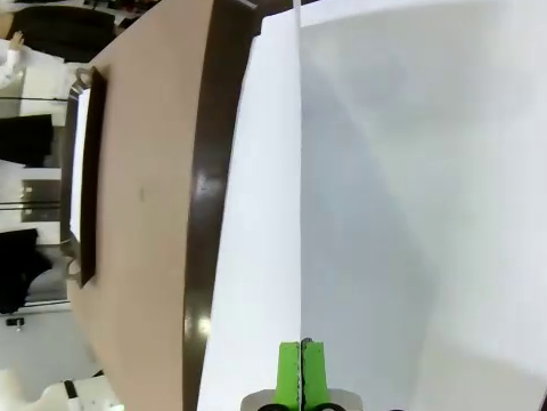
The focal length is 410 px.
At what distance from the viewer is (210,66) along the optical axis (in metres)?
0.280

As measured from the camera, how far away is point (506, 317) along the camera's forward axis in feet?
0.442

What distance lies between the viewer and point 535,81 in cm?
12.7

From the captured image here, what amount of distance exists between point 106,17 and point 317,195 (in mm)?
2353

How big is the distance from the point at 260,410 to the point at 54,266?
4.967 metres

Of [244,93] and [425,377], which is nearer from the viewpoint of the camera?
[425,377]

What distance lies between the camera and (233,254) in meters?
0.290

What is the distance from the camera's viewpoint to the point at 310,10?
0.752 ft

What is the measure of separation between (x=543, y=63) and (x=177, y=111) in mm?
333

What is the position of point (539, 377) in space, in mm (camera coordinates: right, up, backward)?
(99, -62, -121)

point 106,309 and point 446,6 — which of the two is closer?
point 446,6

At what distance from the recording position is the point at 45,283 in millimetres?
4268

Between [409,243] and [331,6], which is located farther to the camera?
[331,6]

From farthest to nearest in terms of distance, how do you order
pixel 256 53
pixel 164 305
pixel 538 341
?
pixel 164 305 > pixel 256 53 > pixel 538 341

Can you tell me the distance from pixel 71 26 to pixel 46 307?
3520 millimetres

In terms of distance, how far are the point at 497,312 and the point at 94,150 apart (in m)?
0.662

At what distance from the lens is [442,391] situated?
154 mm

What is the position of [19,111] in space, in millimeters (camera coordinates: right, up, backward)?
(-2632, 1025, -3647)

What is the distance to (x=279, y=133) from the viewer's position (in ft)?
0.822

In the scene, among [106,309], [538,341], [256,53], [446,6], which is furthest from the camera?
[106,309]

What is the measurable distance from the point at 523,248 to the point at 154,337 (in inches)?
16.11

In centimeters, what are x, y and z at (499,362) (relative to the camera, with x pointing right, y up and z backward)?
(8.8, -6.0, -13.5)

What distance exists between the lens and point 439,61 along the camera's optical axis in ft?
0.530
